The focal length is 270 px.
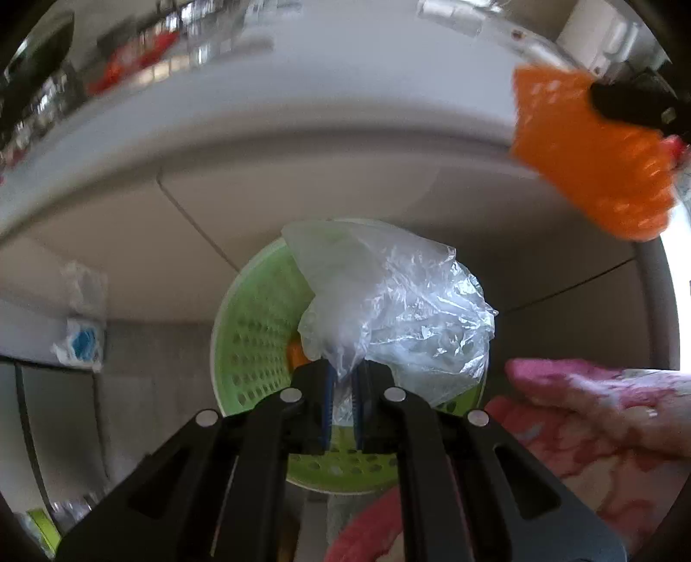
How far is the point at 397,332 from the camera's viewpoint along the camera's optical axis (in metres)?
0.113

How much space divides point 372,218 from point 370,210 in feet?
0.055

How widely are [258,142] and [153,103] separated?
0.311ft

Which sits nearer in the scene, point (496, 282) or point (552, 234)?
point (552, 234)

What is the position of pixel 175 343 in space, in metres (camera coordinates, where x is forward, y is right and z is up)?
(0.897, -0.663, -0.246)

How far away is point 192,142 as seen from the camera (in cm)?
13.0

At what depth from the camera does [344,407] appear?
0.332 ft

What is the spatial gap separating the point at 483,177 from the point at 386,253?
13.6 centimetres

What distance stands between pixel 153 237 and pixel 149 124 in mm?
175

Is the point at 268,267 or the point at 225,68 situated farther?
the point at 268,267

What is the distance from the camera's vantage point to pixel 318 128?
0.136 m

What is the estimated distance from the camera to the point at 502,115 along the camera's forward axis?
12.1 cm

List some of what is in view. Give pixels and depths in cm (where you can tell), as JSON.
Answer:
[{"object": "crumpled clear plastic bag", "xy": [402, 298]}, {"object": "green perforated bin", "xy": [251, 337], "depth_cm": 29.8}]

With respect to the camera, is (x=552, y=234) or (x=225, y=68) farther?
(x=552, y=234)

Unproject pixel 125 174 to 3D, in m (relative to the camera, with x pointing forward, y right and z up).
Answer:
(0.149, -0.174, 0.086)

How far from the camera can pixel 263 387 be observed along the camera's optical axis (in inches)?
12.53

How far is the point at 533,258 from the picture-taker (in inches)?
13.75

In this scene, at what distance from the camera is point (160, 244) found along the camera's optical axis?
272mm
